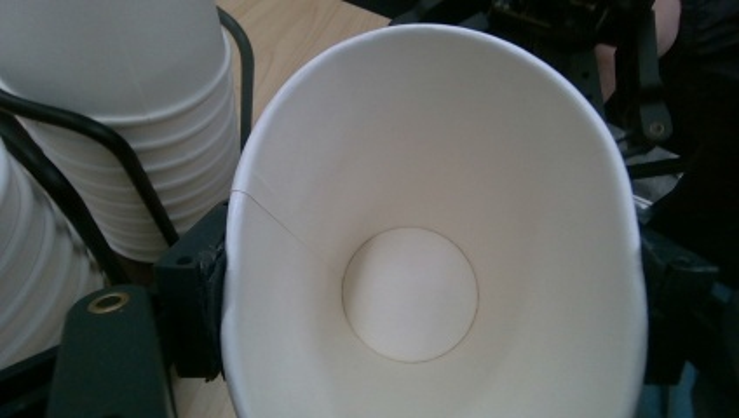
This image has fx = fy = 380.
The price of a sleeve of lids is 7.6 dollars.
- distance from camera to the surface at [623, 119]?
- 6.2 in
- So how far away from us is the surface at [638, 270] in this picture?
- 2.7 in
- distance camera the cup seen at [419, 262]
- 5.9 in
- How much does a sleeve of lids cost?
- 7.6 dollars
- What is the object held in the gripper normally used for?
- It is normally used for holding drinks.
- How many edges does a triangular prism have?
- Nine edges
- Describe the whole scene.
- A white cup is held between the dark jaws of a gripper, and the view looks straight down into its empty inside. To the left, stacks of similar white cups stand beside curved dark bars. A light wood-like surface shows behind them, and dark equipment fills the right side.
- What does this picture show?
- It shows an empty white cup gripped between dark jaws, with stacks of more white cups to the left.
